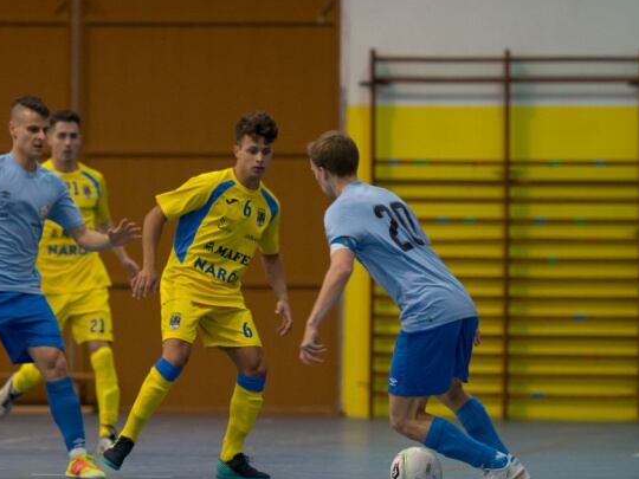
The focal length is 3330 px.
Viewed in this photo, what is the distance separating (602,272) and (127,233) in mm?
15709

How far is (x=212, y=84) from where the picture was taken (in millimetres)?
33937

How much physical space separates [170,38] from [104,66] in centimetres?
74

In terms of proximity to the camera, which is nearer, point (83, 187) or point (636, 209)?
point (83, 187)

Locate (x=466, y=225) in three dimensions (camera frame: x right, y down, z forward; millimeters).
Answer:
(1466, -141, 33138)

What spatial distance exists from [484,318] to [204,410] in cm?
299

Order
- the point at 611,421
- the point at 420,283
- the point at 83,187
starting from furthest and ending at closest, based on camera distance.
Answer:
the point at 611,421, the point at 83,187, the point at 420,283

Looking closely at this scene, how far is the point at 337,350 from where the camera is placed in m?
33.6

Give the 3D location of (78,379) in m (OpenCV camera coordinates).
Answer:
(-2.41, 1.40, 33.29)

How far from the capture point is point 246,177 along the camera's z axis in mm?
18140

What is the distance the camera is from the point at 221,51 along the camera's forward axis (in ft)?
111

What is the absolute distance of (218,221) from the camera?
18106 millimetres

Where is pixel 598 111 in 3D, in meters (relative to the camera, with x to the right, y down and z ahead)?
(2.77, -1.27, 33.06)

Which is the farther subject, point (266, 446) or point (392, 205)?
point (266, 446)

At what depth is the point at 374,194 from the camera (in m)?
15.6

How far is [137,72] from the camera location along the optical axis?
3412cm

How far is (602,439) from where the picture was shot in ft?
87.4

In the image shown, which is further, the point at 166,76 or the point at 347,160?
the point at 166,76

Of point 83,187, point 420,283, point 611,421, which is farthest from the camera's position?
point 611,421

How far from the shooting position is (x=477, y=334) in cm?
1611

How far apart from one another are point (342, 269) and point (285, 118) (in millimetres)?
18745

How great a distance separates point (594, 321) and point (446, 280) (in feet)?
57.7

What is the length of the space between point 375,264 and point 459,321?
500 millimetres
